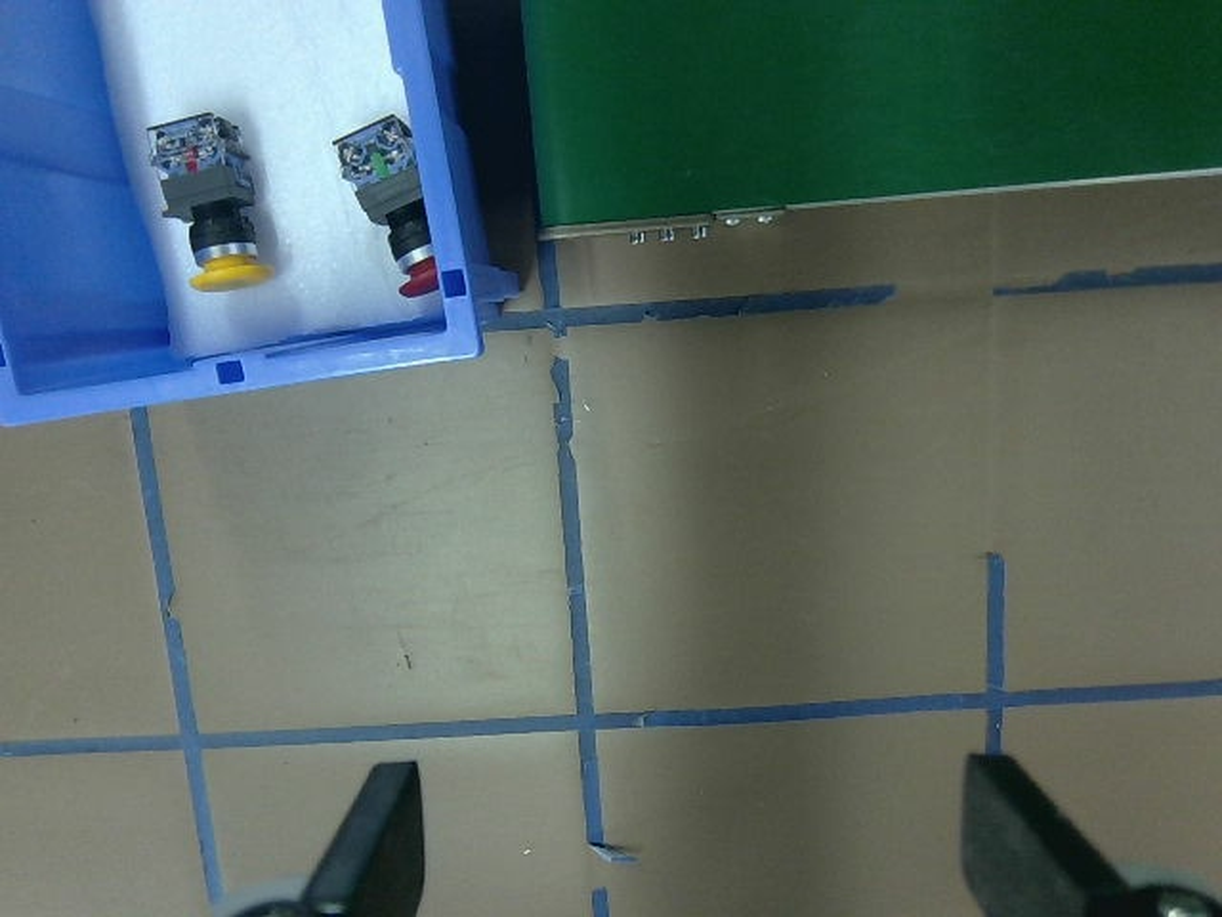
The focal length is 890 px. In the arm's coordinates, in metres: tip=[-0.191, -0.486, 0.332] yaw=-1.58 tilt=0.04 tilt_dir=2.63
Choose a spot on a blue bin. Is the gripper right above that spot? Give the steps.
Blue bin: pixel (86, 348)
Where the gripper would land: (652, 476)
Gap right in the picture ≈ -0.258 m
Gap up in the picture ≈ 0.079 m
Picture right, in the arm's axes = (cos(yaw), sin(yaw)) = (cos(-1.58), sin(-1.58)) = (-0.009, -1.000)
Picture up, in the arm's axes = (-sin(yaw), cos(yaw)) = (1.000, -0.009)
Move = gap right · picture right + gap up · picture up = -0.258 · (-0.009, -1.000) + 0.079 · (1.000, -0.009) = (0.081, 0.257) m
Goal = tip + move = (-0.191, -0.486) + (0.081, 0.257) = (-0.110, -0.229) m
Length of the move = √(0.081² + 0.257²) = 0.269 m
Lined up (within 0.02 m)? 0.269 ≥ 0.02, so no
